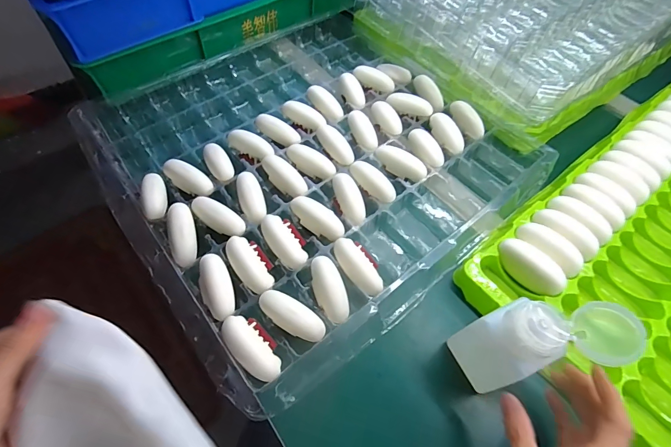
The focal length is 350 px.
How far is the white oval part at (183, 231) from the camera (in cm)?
36.8
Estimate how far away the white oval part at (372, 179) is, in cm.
41.4
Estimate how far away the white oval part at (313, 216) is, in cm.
38.5
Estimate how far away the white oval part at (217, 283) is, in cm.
34.4
